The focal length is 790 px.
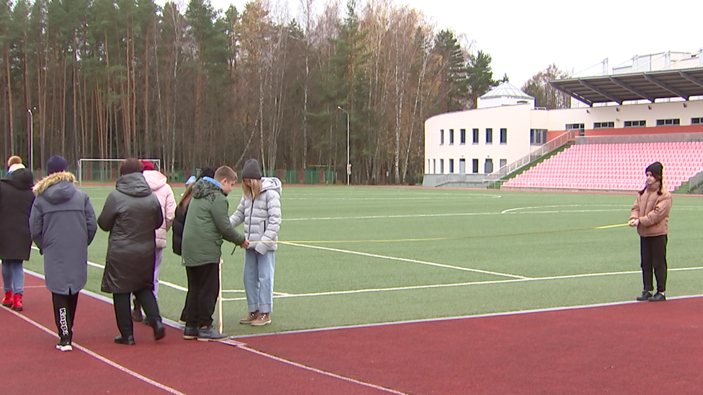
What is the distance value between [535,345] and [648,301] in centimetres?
348

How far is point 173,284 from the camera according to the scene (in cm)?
1257

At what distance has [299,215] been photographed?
30961 millimetres

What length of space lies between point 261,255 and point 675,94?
6920 centimetres

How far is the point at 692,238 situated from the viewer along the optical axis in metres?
20.9

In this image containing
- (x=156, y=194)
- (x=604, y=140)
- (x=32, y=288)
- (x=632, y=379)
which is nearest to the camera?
(x=632, y=379)

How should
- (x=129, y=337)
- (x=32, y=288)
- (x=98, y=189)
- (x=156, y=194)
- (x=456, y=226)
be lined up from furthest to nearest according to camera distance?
1. (x=98, y=189)
2. (x=456, y=226)
3. (x=32, y=288)
4. (x=156, y=194)
5. (x=129, y=337)

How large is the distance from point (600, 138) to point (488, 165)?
36.6 ft

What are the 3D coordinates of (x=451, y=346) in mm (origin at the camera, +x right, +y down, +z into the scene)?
(1006, 1496, 7964)

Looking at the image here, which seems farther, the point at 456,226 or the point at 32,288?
the point at 456,226

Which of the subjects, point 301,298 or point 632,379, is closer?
point 632,379

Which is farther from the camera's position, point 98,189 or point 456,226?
point 98,189

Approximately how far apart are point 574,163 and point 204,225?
216ft

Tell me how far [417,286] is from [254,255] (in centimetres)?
410

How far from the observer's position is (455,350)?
306 inches

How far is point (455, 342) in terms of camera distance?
26.8ft

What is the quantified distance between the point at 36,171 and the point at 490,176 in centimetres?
4408

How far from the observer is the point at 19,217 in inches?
396

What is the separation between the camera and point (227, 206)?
8652mm

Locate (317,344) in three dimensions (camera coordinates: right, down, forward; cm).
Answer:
(-34, 149, 803)

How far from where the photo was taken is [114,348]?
7863 mm

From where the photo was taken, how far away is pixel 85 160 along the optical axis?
233 ft

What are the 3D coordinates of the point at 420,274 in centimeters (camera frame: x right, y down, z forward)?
(121, 135, 1394)
